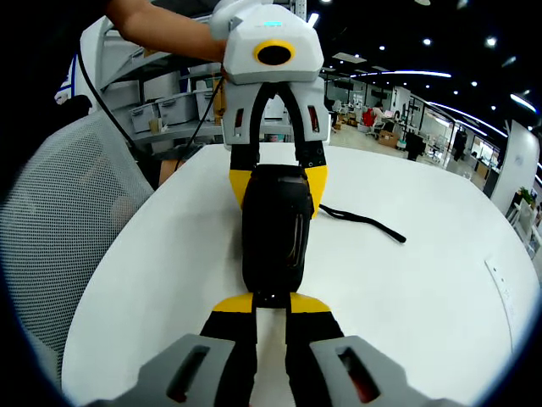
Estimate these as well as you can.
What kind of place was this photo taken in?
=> A large indoor office or workshop.
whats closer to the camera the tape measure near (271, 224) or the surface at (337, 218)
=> The tape measure near (271, 224), I think.
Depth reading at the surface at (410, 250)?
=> Close to 16.7 cm.
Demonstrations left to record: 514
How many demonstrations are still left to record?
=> There are 514 demonstrations left to record.
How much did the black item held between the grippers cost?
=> The photo can't show its price.
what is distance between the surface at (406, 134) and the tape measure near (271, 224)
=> approx 478.8 cm
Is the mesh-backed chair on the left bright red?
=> No, it's grey.
